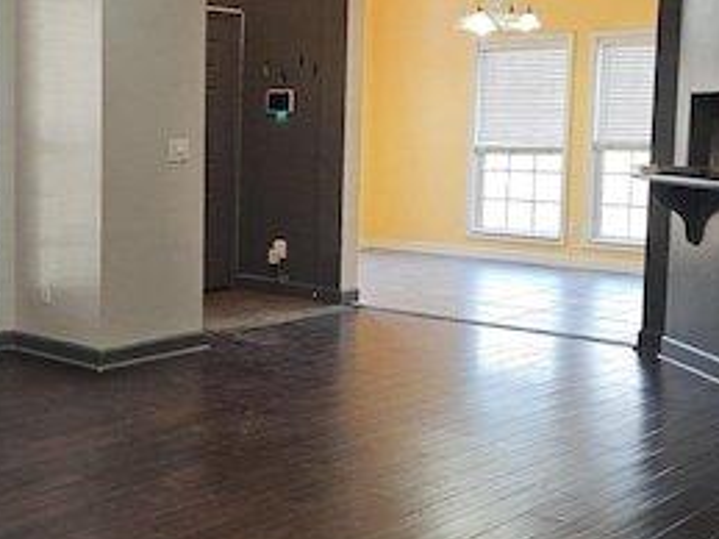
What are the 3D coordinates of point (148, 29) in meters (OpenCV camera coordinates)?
(-1.15, -1.32, 5.86)

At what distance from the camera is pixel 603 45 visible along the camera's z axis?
10405 mm

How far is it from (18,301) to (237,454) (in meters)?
2.28

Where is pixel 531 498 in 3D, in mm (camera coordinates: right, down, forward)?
(591, 815, 4136)

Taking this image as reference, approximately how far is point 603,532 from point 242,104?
5.42m

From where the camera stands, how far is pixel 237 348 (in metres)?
6.50

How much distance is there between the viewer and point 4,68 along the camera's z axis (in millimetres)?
5891

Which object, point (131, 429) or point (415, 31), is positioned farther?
point (415, 31)

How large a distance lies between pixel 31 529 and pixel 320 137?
511 centimetres

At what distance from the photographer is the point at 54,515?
3.61 meters

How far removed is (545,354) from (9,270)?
318 cm

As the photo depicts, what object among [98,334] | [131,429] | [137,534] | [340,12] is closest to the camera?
[137,534]

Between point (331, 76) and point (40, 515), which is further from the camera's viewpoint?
point (331, 76)

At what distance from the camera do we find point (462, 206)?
37.1ft

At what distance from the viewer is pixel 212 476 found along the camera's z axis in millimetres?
4143

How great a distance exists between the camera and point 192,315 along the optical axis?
21.0 ft

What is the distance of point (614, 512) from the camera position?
4.05m

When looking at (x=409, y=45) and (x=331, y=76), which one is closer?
(x=331, y=76)

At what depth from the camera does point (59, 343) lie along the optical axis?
5914mm

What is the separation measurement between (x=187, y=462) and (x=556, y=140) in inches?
282

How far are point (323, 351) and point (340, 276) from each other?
1697mm

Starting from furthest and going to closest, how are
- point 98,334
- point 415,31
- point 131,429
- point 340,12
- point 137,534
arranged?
point 415,31, point 340,12, point 98,334, point 131,429, point 137,534

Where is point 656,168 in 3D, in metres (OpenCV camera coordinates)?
(1.54, -0.55, 6.20)
